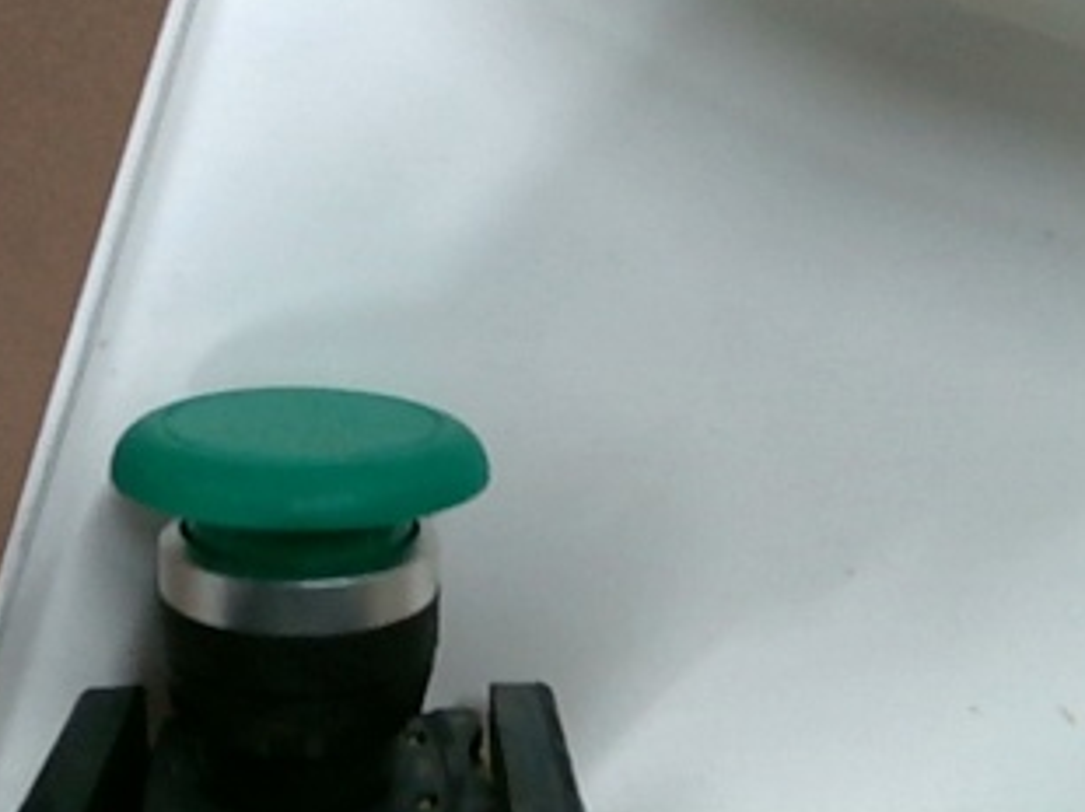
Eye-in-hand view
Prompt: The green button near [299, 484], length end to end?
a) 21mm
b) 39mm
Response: b)

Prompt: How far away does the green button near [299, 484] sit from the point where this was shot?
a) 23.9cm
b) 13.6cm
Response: b)

